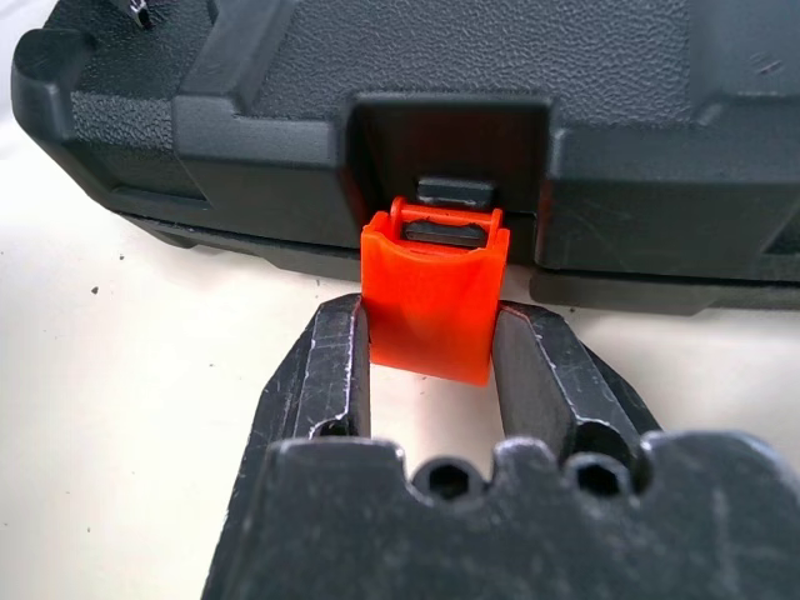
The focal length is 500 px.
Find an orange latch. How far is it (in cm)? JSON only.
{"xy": [431, 294], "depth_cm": 9.6}
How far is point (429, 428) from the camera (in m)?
0.122
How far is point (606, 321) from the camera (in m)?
0.121
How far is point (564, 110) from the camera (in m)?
0.081
